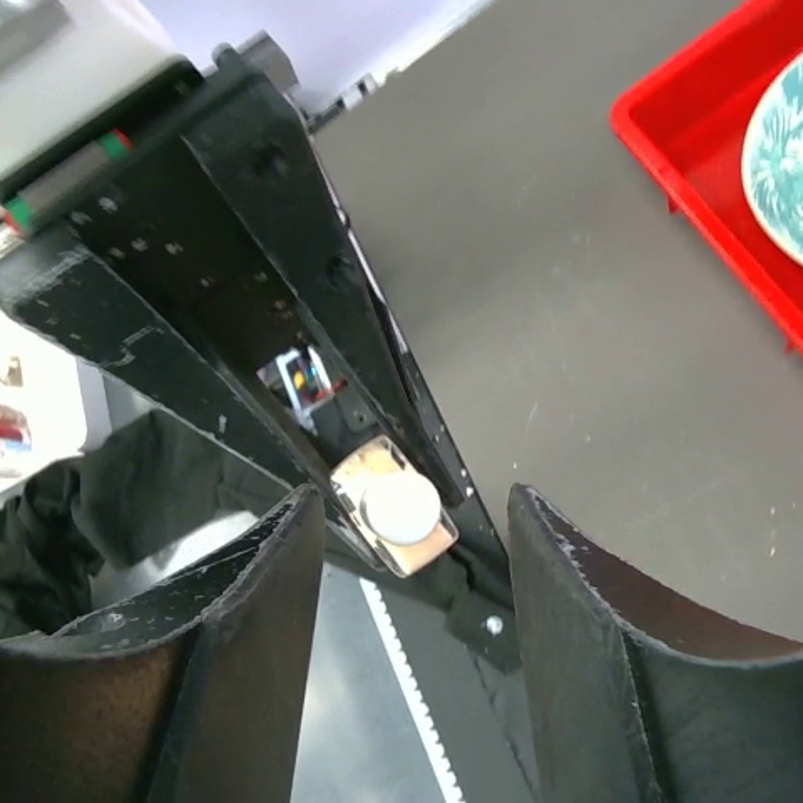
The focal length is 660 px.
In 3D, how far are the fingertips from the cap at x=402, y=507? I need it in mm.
around 18 mm

